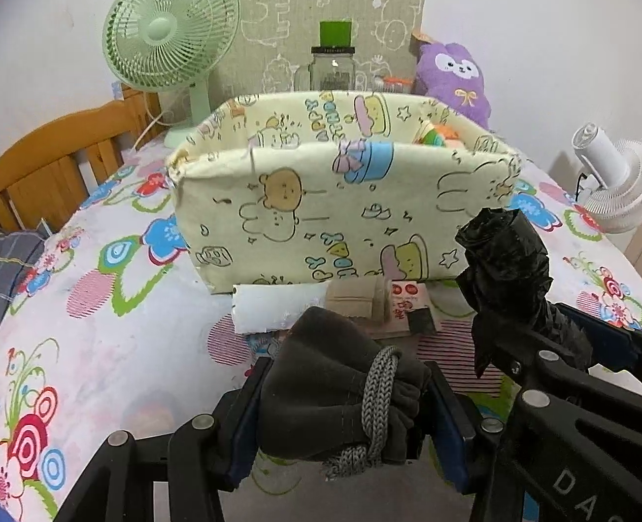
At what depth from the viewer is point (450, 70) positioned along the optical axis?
43.8cm

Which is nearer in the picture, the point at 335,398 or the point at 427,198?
the point at 335,398

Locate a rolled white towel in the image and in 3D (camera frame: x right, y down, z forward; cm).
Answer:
(278, 308), at (-2.3, 2.6, 16.2)

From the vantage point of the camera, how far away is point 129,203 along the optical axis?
0.314 meters

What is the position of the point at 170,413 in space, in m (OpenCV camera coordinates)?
(-0.084, 0.081, 0.136)

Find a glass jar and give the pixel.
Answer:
(331, 67)

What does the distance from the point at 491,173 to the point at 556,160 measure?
0.789 metres

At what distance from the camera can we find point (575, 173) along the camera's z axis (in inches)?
25.46

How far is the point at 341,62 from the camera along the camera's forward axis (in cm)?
41.0

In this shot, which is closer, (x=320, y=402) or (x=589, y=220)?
(x=320, y=402)

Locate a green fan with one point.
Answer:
[169,35]

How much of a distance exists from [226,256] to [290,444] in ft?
0.376

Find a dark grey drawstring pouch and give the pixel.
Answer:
(336,385)

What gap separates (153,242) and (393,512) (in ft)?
0.897

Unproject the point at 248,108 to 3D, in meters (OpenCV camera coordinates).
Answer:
(-0.067, -0.139, 0.246)

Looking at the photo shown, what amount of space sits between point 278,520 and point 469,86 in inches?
24.39

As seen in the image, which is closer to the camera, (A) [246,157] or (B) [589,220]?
(A) [246,157]

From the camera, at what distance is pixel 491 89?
53.5cm

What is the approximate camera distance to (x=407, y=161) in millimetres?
136

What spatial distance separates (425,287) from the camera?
0.189 metres

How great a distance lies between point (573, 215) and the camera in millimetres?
282

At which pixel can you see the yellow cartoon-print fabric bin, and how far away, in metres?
(342,197), 0.148 metres
